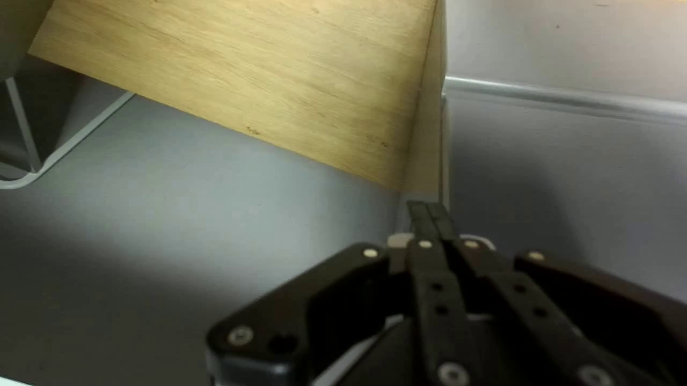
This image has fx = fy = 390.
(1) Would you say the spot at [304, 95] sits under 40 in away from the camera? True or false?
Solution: True.
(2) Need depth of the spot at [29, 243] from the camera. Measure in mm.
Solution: Close to 854 mm.
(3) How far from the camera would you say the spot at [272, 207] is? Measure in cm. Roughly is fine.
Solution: It's 105 cm away.
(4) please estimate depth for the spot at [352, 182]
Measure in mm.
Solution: The camera is 1138 mm from the spot at [352, 182].
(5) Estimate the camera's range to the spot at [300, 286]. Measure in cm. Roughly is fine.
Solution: About 10 cm from the camera.
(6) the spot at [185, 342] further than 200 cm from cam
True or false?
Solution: False.
